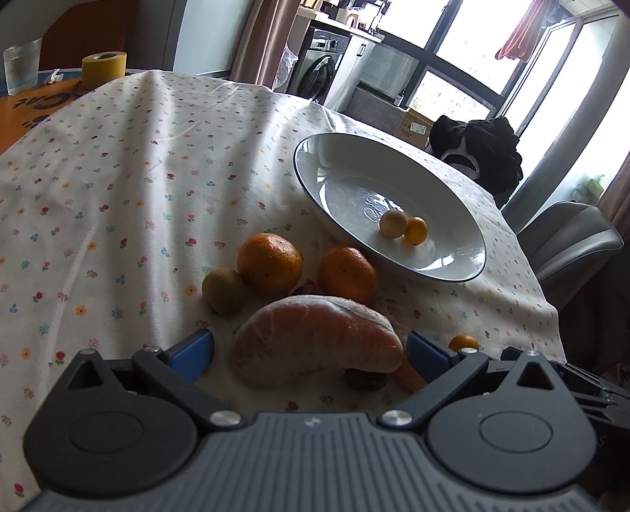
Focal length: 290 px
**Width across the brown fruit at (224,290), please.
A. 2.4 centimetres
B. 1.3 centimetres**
A

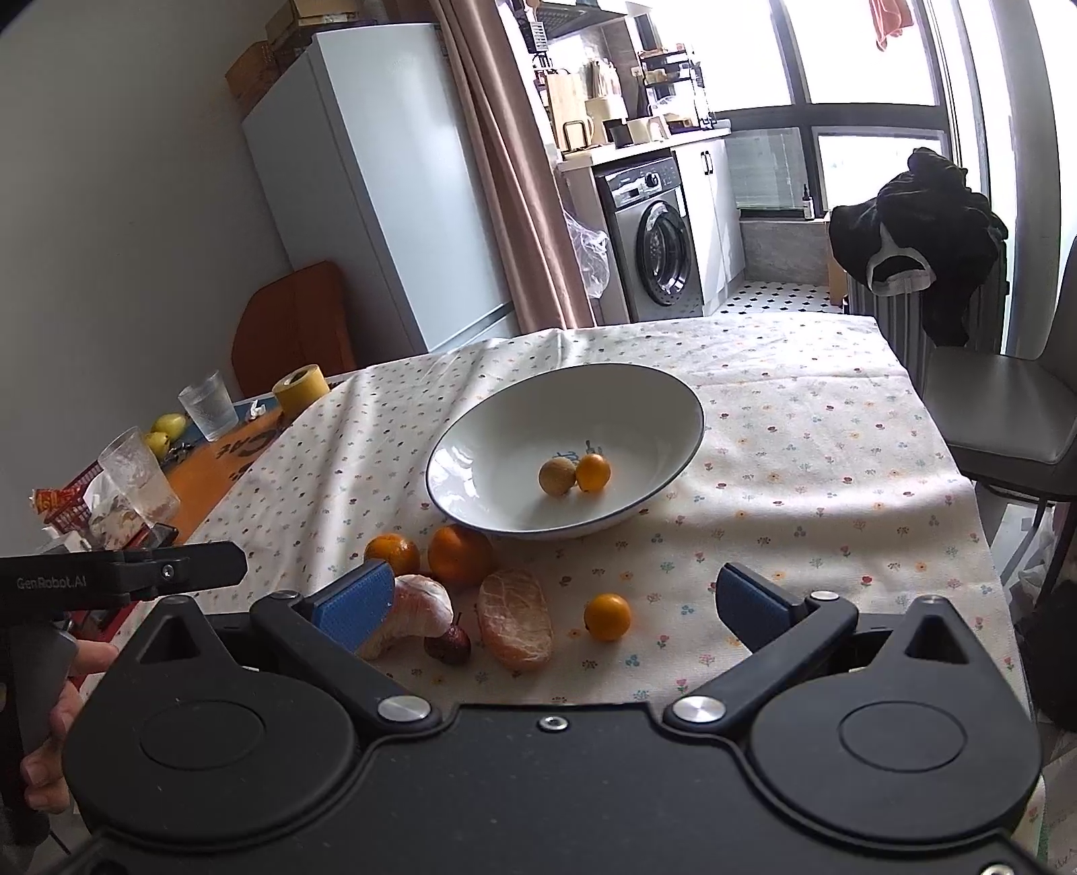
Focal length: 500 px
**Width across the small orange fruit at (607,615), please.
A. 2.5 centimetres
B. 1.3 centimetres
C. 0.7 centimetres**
A

